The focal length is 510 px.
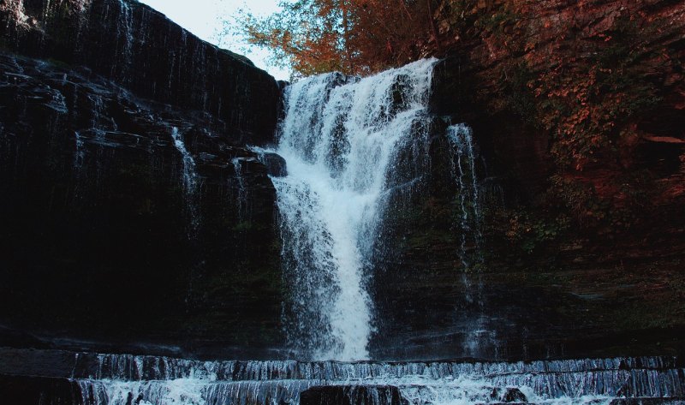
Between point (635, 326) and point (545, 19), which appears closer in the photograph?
point (635, 326)

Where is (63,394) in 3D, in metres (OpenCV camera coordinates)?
(-2.95, 2.03, 5.44)

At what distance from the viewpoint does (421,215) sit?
11.5m

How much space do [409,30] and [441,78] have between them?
10.3ft

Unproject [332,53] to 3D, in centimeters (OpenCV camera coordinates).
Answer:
(-46, -698, 2406)

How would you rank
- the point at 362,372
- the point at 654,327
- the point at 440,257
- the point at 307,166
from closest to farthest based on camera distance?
the point at 362,372 → the point at 654,327 → the point at 440,257 → the point at 307,166

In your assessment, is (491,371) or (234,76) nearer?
(491,371)

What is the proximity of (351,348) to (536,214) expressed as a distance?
487 cm

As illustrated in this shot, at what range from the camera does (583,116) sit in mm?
10422

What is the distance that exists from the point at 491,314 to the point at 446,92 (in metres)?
5.79

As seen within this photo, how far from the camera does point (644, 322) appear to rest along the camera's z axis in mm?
9594

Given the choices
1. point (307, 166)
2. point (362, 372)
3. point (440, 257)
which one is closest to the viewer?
point (362, 372)

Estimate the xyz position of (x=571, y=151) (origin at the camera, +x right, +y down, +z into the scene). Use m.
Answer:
(4.80, -1.06, 10.75)

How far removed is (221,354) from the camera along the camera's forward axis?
1076cm

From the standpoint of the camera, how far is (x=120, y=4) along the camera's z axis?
12977 millimetres

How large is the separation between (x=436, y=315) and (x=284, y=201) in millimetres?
4307

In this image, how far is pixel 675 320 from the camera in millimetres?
9469

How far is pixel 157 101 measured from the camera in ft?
44.4

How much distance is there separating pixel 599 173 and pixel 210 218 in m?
8.34

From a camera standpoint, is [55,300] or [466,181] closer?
[55,300]

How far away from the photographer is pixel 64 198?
9719mm

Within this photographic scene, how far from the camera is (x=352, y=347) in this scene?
1066cm

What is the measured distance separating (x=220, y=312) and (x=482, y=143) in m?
7.12
